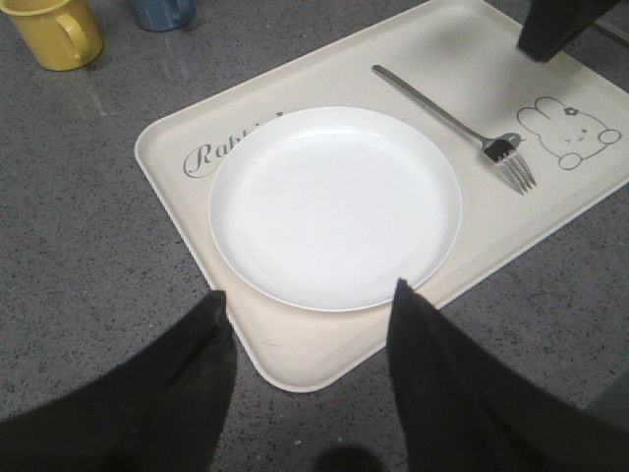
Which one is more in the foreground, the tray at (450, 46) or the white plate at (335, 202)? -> white plate
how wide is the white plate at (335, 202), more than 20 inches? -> No
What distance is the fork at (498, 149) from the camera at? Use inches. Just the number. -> 14.8
